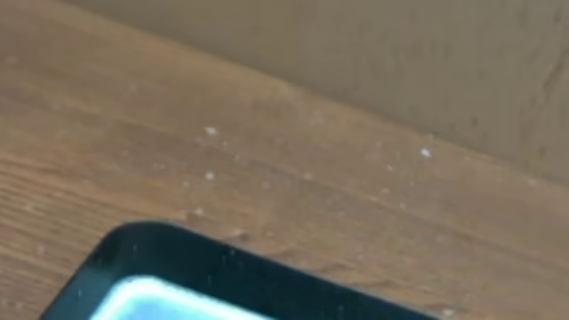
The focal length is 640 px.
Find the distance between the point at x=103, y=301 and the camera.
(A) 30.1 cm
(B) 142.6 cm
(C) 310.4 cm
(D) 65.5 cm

A

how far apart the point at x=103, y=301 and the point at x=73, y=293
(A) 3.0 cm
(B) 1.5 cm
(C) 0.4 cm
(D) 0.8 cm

A

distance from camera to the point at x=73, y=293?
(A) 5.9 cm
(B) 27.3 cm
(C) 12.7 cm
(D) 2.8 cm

B

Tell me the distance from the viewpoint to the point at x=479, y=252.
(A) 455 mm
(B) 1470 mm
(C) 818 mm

A

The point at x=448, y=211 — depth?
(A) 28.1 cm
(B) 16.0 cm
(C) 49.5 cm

C

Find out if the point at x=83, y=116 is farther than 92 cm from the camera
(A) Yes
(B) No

B

